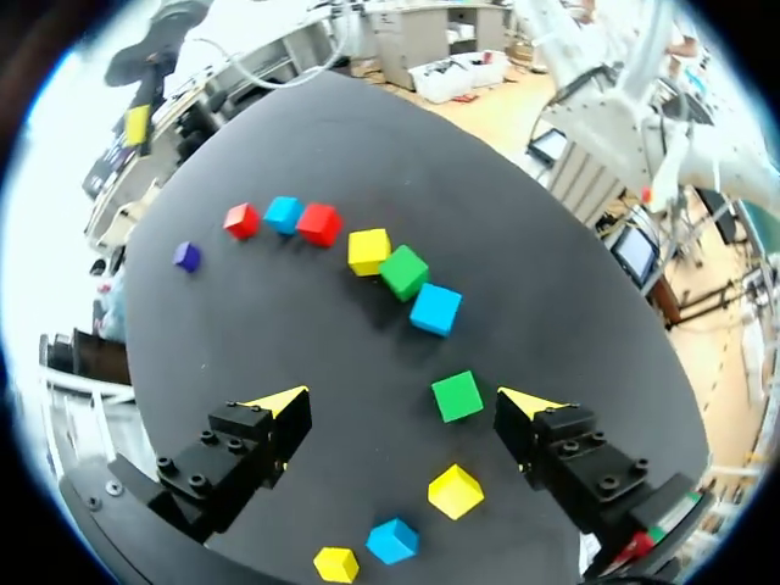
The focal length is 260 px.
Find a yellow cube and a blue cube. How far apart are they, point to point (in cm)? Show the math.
Yellow cube: pixel (369, 244), depth ~ 21.2 cm
Blue cube: pixel (436, 304), depth ~ 19.1 cm
Difference in the image plane ~ 7.3 cm
Depth difference = 21.2 - 19.1 = 2.1 cm
Distance = sqrt(difference in the image plane**2 + depth difference**2) = sqrt(7.3**2 + 2.1**2) = 7.6 cm
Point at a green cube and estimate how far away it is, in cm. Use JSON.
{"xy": [456, 393], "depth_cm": 17.0}
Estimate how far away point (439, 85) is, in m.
1.299
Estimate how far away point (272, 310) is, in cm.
24.1
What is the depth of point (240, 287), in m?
0.256
